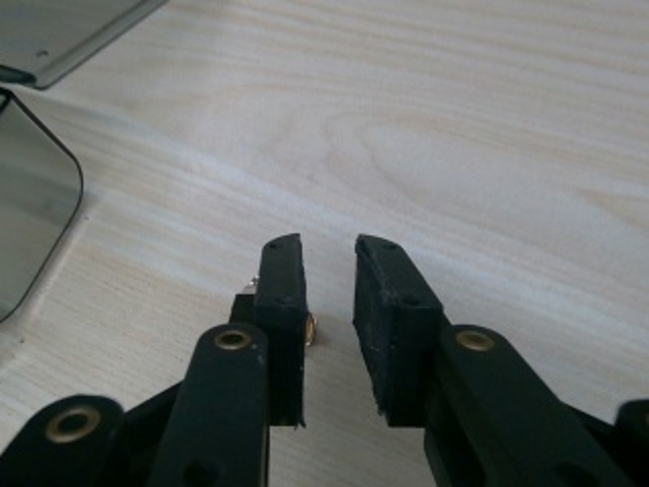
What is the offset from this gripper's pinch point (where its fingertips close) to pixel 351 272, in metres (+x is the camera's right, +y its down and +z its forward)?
(0.008, 0.002, 0.018)

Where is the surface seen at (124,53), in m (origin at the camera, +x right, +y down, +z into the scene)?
(-0.079, -0.075, 0.168)

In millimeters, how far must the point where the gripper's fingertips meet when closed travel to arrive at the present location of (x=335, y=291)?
18

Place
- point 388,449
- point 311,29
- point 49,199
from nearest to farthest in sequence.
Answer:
point 388,449 < point 49,199 < point 311,29

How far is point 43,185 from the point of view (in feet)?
0.48

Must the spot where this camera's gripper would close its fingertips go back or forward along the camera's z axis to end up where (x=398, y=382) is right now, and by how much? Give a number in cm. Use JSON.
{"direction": "back", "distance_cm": 3.6}

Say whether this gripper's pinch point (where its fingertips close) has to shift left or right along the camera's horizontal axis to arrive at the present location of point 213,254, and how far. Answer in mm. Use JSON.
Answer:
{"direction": "left", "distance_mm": 35}

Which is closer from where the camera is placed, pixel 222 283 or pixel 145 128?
pixel 222 283

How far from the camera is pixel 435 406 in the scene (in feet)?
0.24

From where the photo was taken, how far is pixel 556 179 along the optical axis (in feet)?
0.46

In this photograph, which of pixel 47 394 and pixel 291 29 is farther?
pixel 291 29

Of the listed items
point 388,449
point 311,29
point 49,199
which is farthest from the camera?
point 311,29

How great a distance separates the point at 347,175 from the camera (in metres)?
0.14

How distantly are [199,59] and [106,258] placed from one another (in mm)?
83

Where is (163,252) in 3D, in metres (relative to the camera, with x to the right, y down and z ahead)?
(-0.051, 0.003, 0.136)

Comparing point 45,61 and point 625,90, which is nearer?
point 45,61

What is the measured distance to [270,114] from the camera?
0.15 metres

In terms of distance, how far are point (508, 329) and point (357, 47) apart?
0.359 feet

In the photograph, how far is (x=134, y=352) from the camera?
4.93 inches

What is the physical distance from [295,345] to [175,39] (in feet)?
0.48

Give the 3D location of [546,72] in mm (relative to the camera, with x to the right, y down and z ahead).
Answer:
(75, -58, 154)

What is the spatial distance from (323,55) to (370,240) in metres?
0.10

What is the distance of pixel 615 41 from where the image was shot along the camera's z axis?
157 millimetres

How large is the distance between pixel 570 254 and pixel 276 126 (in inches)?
3.89

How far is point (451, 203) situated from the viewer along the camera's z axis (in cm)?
13.8

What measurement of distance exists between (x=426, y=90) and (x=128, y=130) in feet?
0.35

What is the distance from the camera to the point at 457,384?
6.4 centimetres
